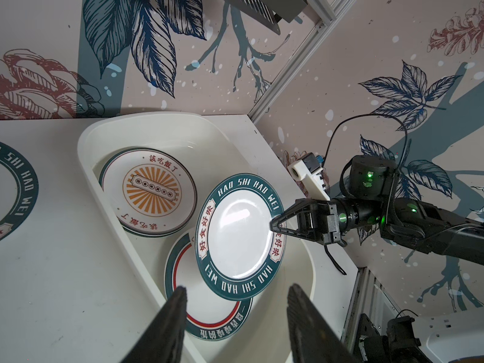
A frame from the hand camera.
Question: Are the gripper fingertips closer than 100 mm to the white plate at (217, 315)? Reply YES or NO.
Answer: NO.

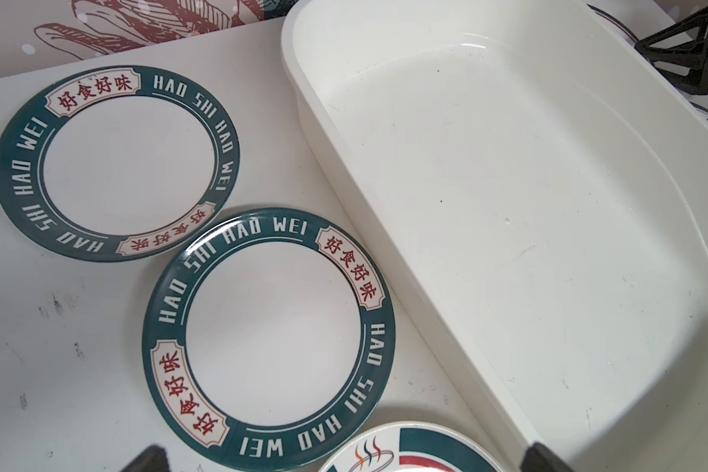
Question: Are the gripper fingertips closer than 390 mm to the lettered plate at (268, 337)? Reply YES or NO.
Answer: YES.

